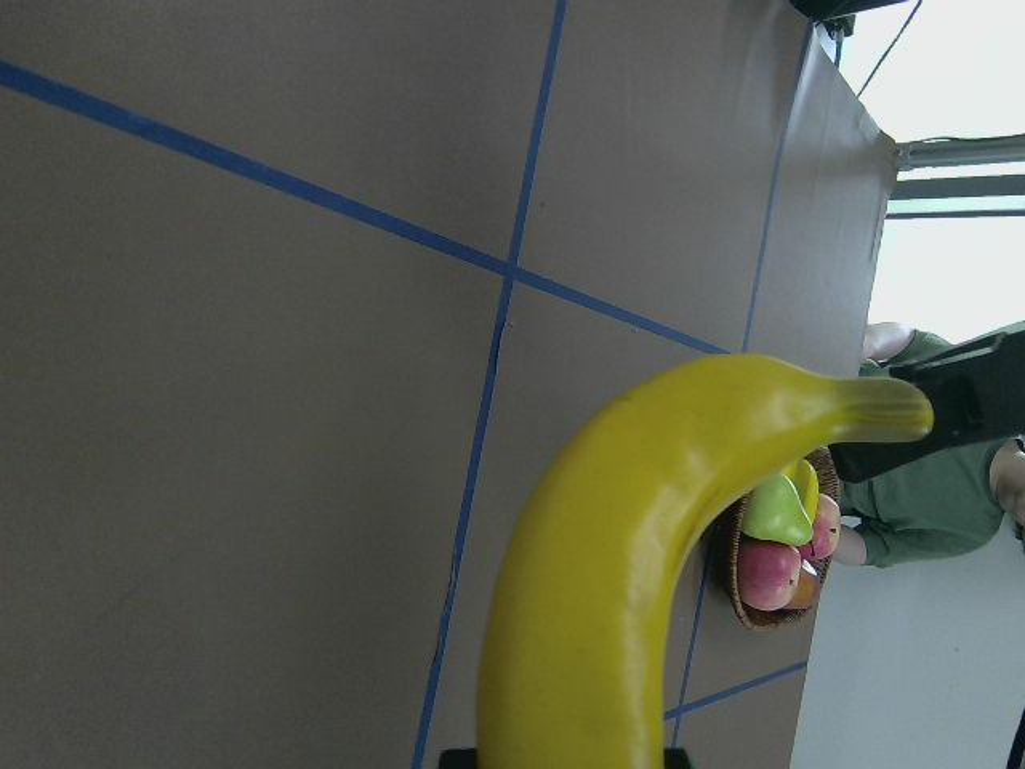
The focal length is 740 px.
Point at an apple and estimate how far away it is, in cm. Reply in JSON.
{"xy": [766, 564], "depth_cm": 81.3}
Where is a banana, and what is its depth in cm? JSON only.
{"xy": [617, 513], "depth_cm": 14.9}
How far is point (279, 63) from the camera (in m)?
0.40
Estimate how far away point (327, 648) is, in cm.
46.9
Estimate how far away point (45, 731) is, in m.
0.35
